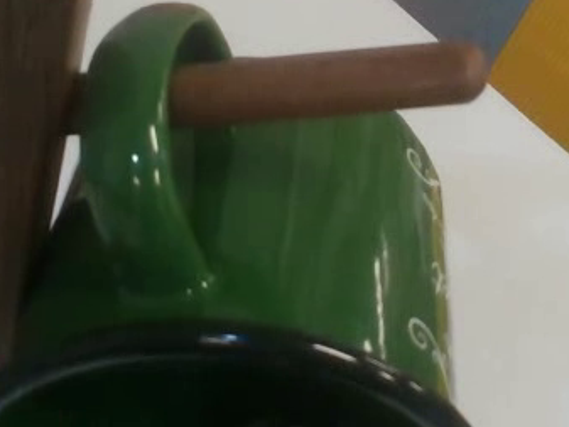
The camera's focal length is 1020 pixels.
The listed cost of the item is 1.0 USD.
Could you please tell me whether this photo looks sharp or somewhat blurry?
The photo looks somewhat soft and blurry.
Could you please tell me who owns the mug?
I'm sorry, but the photo doesn't show who owns the mug.
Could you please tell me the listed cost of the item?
1.0 USD
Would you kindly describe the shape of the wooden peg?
It is a long, straight rod with a rounded end.
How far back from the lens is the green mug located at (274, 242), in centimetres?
Roughly 16.9 cm
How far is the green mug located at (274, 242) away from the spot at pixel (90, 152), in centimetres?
Roughly 3.4 cm
